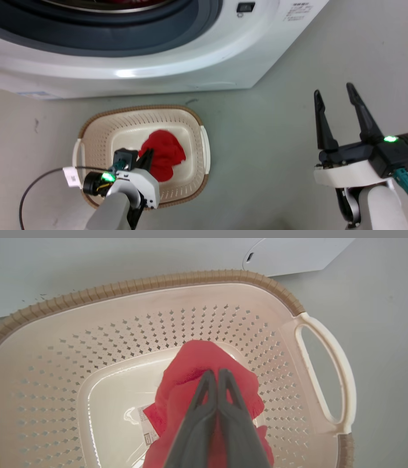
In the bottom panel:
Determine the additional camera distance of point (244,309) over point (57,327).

0.045 m

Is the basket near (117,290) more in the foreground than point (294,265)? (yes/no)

yes

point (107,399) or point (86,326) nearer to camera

point (86,326)

